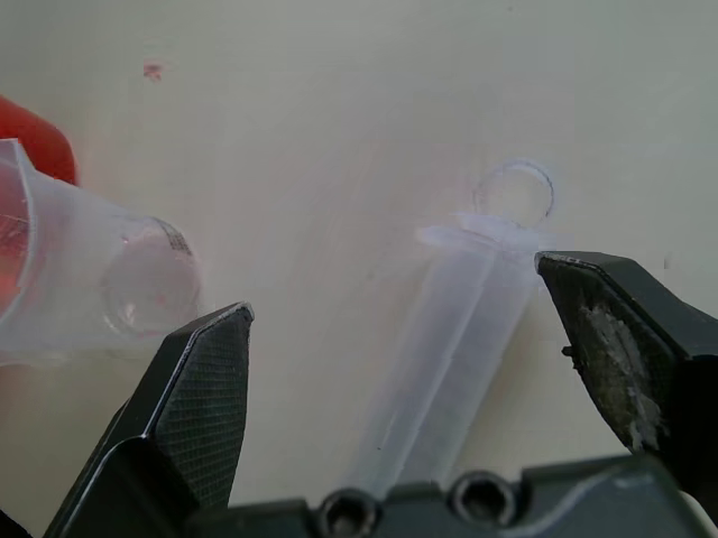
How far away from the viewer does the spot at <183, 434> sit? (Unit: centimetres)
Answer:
Approx. 6.5 centimetres.
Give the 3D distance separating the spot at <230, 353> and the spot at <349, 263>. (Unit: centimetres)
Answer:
Approx. 8.8 centimetres.
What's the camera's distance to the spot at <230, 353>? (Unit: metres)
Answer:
Approx. 0.088 metres.
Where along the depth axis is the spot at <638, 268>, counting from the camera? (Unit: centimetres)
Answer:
Approx. 7.5 centimetres.
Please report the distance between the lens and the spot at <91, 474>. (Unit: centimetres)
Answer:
Approx. 5.6 centimetres.
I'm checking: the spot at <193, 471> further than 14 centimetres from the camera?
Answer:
Nope.
